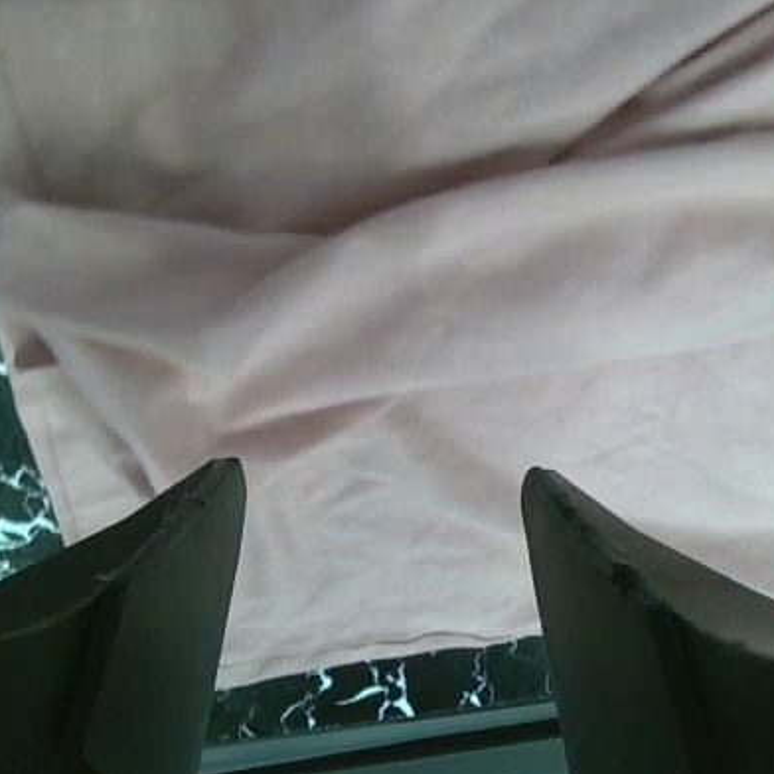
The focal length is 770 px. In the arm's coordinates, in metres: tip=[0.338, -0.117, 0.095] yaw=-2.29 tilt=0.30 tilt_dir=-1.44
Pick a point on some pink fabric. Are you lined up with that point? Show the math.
Pink fabric: at (660, 228)
Going straight down, the gripper lands at: (342, 332)
Error right in the image ~ 0.086 m
Error up in the image ~ 0.018 m
Image right, in the arm's axes = (cos(yaw), sin(yaw)) = (cos(-2.29), sin(-2.29)) = (-0.659, -0.752)
Image up, in the arm's axes = (-sin(yaw), cos(yaw)) = (0.752, -0.659)
Move = error right * image right + error up * image up = 0.086 * (-0.659, -0.752) + 0.018 * (0.752, -0.659) = (-0.043, -0.077) m
Goal = tip + move = (0.338, -0.117) + (-0.043, -0.077) = (0.295, -0.194) m
Distance to move = sqrt((-0.043)**2 + (-0.077)**2) = 0.088 m
Lined up (within 0.02 m)? 0.088 >= 0.02, so no
